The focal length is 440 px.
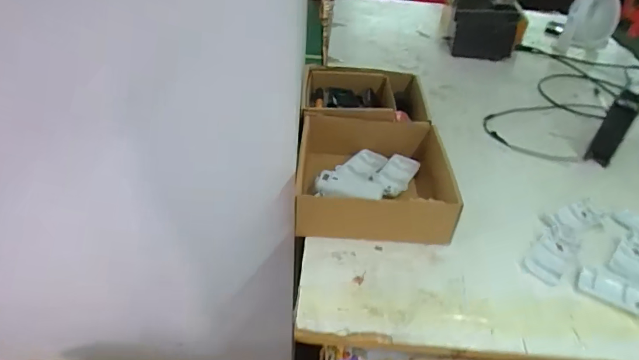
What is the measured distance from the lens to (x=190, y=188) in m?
0.61

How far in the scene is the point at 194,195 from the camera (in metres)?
0.62

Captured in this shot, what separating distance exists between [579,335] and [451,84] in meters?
0.61

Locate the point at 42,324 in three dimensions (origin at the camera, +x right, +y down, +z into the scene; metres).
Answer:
(-0.472, 0.247, 0.772)

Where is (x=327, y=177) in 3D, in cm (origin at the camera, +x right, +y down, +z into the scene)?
(1.1, -0.3, 61.8)

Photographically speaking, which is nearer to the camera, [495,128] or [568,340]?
[568,340]

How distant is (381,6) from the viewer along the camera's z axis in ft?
3.93

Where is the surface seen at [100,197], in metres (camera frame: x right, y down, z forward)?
(-0.305, 0.024, 0.624)

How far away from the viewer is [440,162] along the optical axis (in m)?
0.53

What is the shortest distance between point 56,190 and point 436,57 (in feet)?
2.81

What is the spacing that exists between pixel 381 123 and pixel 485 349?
0.35 meters

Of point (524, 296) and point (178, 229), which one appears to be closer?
point (524, 296)

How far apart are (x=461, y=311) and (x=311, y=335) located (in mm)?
171

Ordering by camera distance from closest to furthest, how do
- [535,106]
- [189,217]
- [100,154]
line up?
[100,154] < [189,217] < [535,106]

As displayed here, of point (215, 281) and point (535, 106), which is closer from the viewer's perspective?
point (215, 281)

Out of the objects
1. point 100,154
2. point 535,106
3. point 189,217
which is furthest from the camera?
point 535,106

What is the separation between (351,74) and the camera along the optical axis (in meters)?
0.79

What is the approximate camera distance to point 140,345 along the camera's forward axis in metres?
0.81

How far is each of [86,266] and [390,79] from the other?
59.0 cm

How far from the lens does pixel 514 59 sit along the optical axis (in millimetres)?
1024

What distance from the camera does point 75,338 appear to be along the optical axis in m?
0.80

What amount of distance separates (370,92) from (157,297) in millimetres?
507

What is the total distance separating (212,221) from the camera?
659 millimetres
